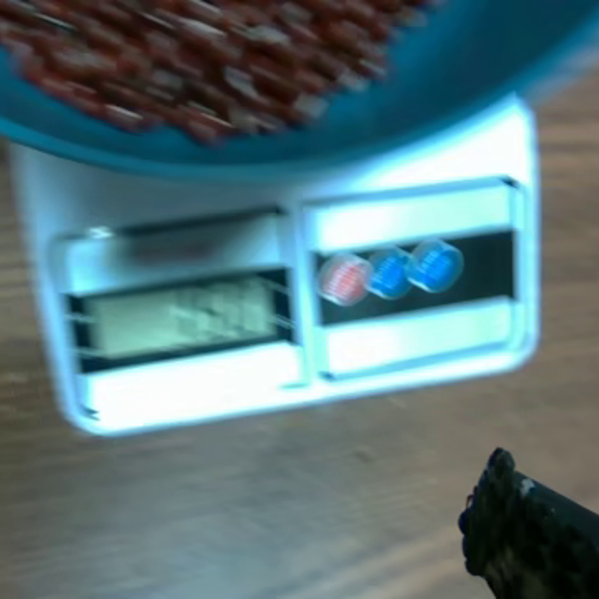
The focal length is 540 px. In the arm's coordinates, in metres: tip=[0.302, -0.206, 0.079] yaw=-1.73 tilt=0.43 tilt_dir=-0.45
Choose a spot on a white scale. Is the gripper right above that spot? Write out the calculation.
White scale: at (335, 285)
Where the gripper would land: (192, 400)
Offset right in the picture ≈ 0.043 m
Offset up in the picture ≈ 0.035 m
Picture right, in the arm's axes = (cos(yaw), sin(yaw)) = (cos(-1.73), sin(-1.73)) = (-0.159, -0.987)
Picture up, in the arm's axes = (-sin(yaw), cos(yaw)) = (0.987, -0.159)
Move = offset right · picture right + offset up · picture up = 0.043 · (-0.159, -0.987) + 0.035 · (0.987, -0.159) = (0.028, -0.048) m
New position = tip + move = (0.302, -0.206) + (0.028, -0.048) = (0.330, -0.254) m
Length of the move = √(0.028² + (-0.048)²) = 0.056 m
Lined up (within 0.02 m)? 0.056 ≥ 0.02, so no
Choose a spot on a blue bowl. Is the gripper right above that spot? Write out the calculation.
Blue bowl: at (491, 47)
Where the gripper would land: (192, 400)
Offset right in the picture ≈ 0.061 m
Offset up in the picture ≈ 0.088 m
Picture right, in the arm's axes = (cos(yaw), sin(yaw)) = (cos(-1.73), sin(-1.73)) = (-0.159, -0.987)
Picture up, in the arm's axes = (-sin(yaw), cos(yaw)) = (0.987, -0.159)
Move = offset right · picture right + offset up · picture up = 0.061 · (-0.159, -0.987) + 0.088 · (0.987, -0.159) = (0.077, -0.074) m
New position = tip + move = (0.302, -0.206) + (0.077, -0.074) = (0.379, -0.280) m
Length of the move = √(0.077² + (-0.074)²) = 0.107 m
Lined up (within 0.02 m)? 0.107 ≥ 0.02, so no
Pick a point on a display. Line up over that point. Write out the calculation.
Display: at (217, 313)
Where the gripper would land: (192, 400)
Offset right in the picture ≈ 0.007 m
Offset up in the picture ≈ 0.026 m
Picture right, in the arm's axes = (cos(yaw), sin(yaw)) = (cos(-1.73), sin(-1.73)) = (-0.159, -0.987)
Picture up, in the arm's axes = (-sin(yaw), cos(yaw)) = (0.987, -0.159)
Move = offset right · picture right + offset up · picture up = 0.007 · (-0.159, -0.987) + 0.026 · (0.987, -0.159) = (0.025, -0.011) m
New position = tip + move = (0.302, -0.206) + (0.025, -0.011) = (0.327, -0.217) m
Length of the move = √(0.025² + (-0.011)²) = 0.027 m
Already lined up (within 0.02 m)? 0.027 ≥ 0.02, so no
